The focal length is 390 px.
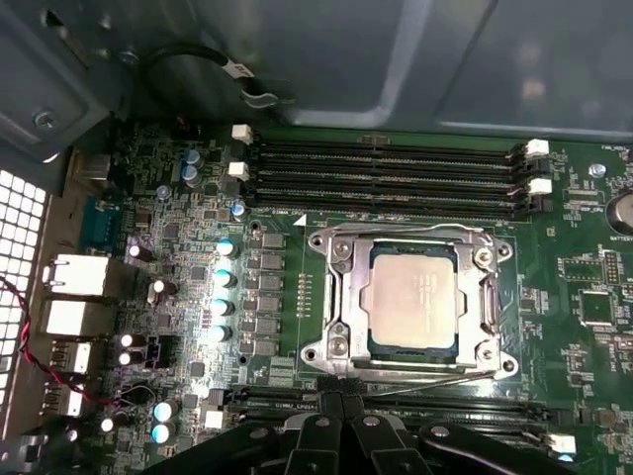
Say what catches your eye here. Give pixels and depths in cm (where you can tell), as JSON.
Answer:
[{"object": "thin wire lever", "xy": [453, 380]}, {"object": "cpu cover", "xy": [485, 291], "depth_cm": 18.7}]

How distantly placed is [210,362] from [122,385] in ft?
0.140

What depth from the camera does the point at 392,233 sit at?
0.649 feet

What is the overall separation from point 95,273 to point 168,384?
62mm

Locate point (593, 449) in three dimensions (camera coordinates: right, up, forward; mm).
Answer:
(127, -95, 177)

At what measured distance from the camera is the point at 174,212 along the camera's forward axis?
0.203 meters

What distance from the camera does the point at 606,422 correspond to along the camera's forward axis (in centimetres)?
17.9

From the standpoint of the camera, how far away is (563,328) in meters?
0.189

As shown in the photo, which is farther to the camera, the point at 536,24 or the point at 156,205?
the point at 156,205

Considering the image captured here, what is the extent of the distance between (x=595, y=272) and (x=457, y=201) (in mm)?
77

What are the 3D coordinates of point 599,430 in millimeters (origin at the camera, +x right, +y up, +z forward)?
(131, -87, 179)

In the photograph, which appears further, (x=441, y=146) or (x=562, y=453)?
(x=441, y=146)

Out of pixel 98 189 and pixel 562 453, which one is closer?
pixel 562 453

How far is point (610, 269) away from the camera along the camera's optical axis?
19.5cm

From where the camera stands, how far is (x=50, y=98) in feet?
0.451

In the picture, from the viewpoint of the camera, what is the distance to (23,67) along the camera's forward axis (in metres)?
0.124

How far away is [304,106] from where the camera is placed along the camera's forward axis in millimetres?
203

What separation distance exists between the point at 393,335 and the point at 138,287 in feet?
0.416
